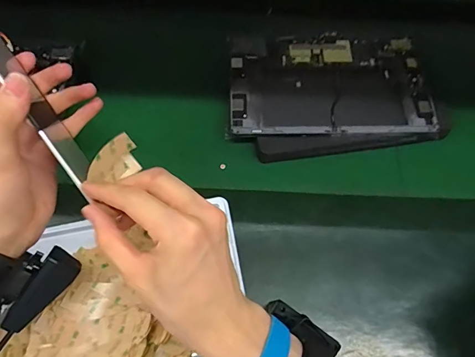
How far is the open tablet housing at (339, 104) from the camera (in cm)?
50.1
